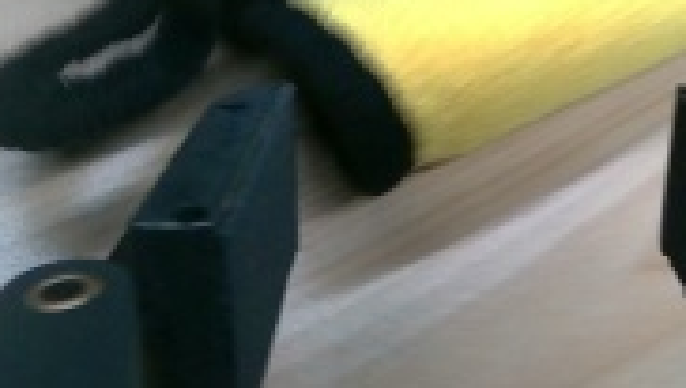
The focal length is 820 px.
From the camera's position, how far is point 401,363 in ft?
0.43

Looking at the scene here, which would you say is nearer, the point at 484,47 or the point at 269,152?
the point at 269,152

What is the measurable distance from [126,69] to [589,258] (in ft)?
0.28

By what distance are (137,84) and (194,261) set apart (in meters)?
0.06

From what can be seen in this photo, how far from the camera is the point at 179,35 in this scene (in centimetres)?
12.5

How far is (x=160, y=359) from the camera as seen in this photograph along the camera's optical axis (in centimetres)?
7.3

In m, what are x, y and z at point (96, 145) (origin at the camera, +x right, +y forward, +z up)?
(-0.037, 0.128, 0.008)

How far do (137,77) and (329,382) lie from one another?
54 mm

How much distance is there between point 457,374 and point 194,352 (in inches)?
2.71

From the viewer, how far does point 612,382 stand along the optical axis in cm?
13.6

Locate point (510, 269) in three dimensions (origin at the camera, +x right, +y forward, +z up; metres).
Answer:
(0.029, 0.142, -0.013)

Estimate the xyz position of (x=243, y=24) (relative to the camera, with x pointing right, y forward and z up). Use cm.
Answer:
(-1.5, 12.7, 2.7)

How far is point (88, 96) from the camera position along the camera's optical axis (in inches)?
4.77

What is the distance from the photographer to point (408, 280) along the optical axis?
0.454 ft

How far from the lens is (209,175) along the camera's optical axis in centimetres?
7.8

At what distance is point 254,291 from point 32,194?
5.9cm

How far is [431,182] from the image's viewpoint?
0.15m

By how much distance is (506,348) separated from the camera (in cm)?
13.6

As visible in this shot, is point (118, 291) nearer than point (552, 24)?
Yes

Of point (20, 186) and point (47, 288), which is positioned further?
point (20, 186)
